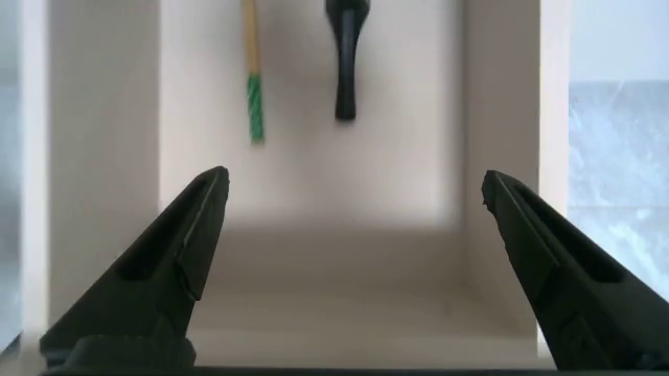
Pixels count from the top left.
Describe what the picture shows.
Two black gripper fingers reach over a pale open drawer or box that holds a thin stick with a green end and a black object with a long handle.

The point @ (253, 85) is how far from the camera?
0.357 metres.

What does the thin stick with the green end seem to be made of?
It seems to be made of wood, with a green covering or coating at one end.

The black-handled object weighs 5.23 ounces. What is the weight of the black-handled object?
5.23 ounces

How do the drawer @ (502, 115) and pixel (273, 80) compare, which is closer to the camera?
The drawer @ (502, 115).

Kindly provide the distance between pixel (221, 36) and the drawer @ (502, 115).
0.286 metres.

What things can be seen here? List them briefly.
Pale open drawer or box, green-ended stick, black-handled object, black gripper fingers

